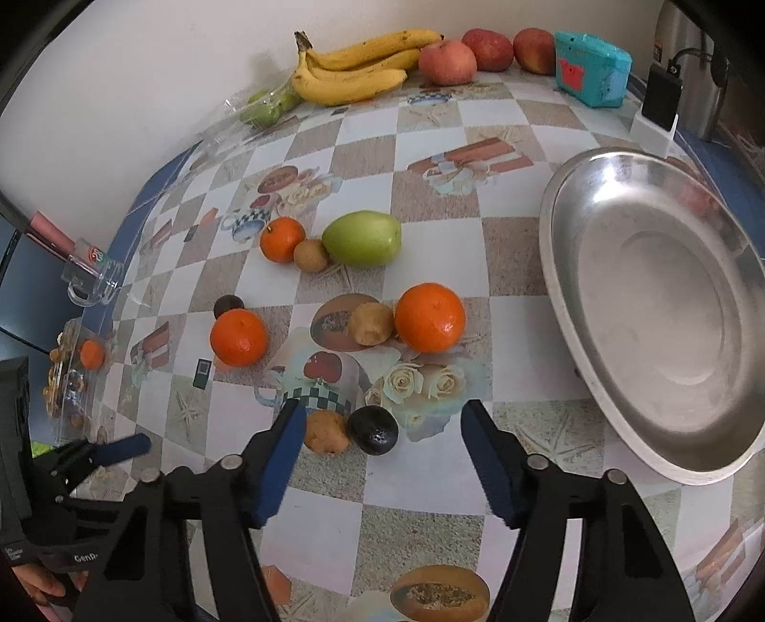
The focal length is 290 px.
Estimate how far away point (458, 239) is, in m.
0.18
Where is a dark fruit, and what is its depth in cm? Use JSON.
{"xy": [373, 428], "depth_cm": 13.7}
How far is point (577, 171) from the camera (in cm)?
14.2
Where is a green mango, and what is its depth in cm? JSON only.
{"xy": [365, 238], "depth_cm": 16.7}
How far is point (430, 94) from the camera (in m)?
0.26
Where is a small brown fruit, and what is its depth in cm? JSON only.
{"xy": [370, 325], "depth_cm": 15.9}
